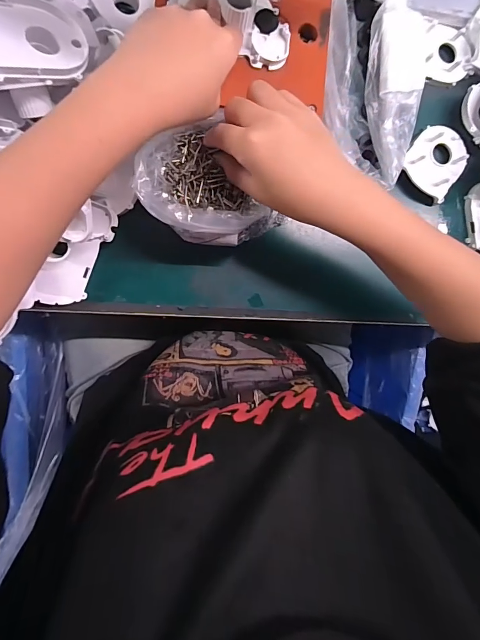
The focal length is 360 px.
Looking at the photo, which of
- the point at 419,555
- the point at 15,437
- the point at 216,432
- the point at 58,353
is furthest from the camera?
the point at 58,353

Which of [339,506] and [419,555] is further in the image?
[339,506]

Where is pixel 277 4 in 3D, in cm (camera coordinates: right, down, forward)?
(3.2, -27.1, 27.5)

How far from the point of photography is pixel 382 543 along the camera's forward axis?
20.4 cm

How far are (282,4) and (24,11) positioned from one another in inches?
8.11

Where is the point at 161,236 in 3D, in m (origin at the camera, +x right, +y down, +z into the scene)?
(-0.076, -0.082, 0.345)

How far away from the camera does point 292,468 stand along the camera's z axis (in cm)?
23.2

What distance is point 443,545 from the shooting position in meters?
0.203

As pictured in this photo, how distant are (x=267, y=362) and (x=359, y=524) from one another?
0.204 m

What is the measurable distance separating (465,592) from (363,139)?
37.4cm

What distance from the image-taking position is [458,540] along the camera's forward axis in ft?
0.677

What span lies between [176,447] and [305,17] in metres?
0.357

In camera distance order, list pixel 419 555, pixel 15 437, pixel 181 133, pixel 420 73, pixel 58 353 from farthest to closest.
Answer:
pixel 58 353
pixel 15 437
pixel 420 73
pixel 181 133
pixel 419 555

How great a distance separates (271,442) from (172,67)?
9.64 inches

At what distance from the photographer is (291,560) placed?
20.6cm

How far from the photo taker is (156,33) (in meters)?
0.203

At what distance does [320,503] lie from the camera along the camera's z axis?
0.723ft

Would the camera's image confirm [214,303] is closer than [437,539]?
No

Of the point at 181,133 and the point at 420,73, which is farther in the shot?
the point at 420,73

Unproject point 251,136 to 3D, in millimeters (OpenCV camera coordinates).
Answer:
(8, -123, 226)

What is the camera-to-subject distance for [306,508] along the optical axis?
0.719 feet

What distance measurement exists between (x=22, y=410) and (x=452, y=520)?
48.1cm

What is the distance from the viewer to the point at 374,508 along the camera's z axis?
0.698ft
